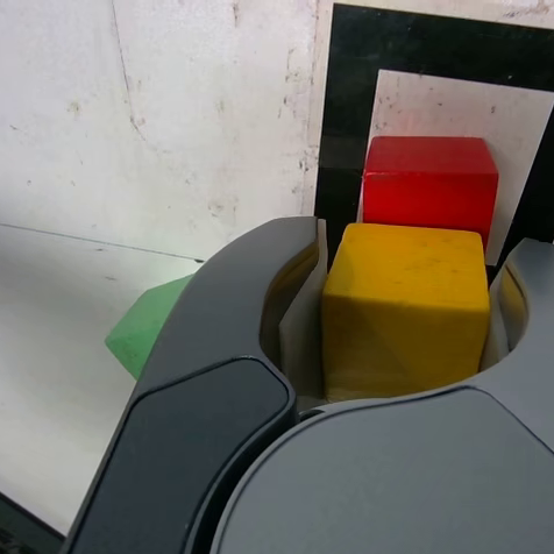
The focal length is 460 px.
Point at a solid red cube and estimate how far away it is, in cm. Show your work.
Location: (431, 189)
Endpoints: (364, 169), (496, 195)
Size in the image = sqrt((496 - 364)**2 + (195 - 169)**2) = 135 px
Physical size ~ 4.0 cm
Distance = focal length * physical size / size in the image = 460 * 4.0 / 135 = 13.6 cm
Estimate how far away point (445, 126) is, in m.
0.164
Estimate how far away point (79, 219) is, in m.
0.215
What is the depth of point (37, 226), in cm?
22.2
